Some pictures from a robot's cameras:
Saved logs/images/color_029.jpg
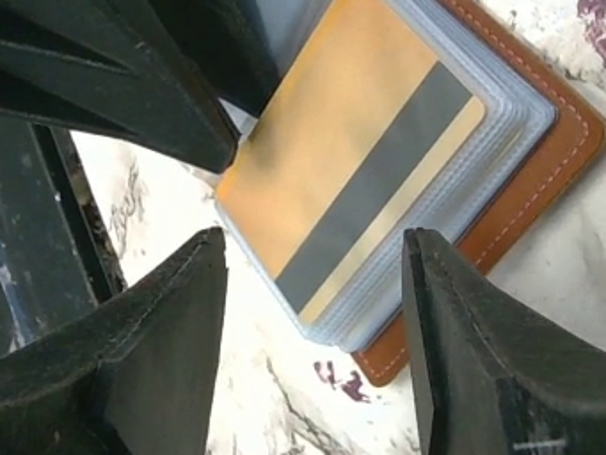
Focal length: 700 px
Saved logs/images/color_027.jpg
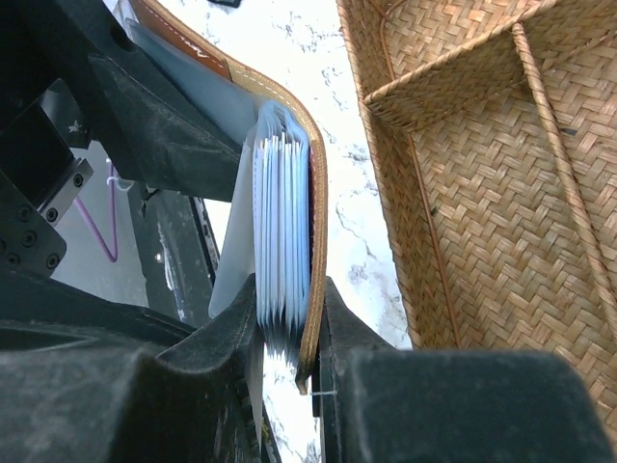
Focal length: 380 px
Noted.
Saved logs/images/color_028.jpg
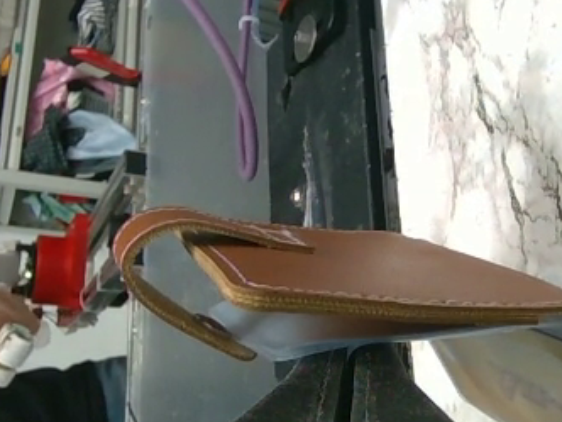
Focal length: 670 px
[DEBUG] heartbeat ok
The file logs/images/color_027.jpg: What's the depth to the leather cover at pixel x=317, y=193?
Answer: Its depth is about 9.7 cm.
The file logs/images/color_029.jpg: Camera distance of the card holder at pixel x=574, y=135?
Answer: Somewhere near 15.5 cm.
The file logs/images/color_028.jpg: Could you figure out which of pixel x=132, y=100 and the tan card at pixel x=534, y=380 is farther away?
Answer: That's pixel x=132, y=100.
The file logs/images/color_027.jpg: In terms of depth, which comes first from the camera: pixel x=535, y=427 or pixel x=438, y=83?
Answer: Going with pixel x=535, y=427.
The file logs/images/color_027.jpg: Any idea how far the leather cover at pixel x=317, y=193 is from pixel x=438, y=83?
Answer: Roughly 15.2 cm.
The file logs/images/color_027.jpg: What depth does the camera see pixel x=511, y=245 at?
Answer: Roughly 21.8 cm.
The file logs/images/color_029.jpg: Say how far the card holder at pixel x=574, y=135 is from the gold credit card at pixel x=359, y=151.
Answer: Around 5.4 cm, point to point.
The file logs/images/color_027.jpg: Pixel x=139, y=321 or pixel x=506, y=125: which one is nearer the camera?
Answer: Pixel x=139, y=321.
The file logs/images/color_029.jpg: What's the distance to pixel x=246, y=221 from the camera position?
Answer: Looks like 21.4 cm.
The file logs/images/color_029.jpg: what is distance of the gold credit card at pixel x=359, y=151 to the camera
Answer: Depth: 18.1 cm.
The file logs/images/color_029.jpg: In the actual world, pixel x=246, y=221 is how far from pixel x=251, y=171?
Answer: About 1.6 cm, straight-line.
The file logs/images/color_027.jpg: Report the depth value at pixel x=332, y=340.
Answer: The depth is 8.4 cm.
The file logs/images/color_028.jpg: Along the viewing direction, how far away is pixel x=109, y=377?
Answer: The depth is 112.0 cm.
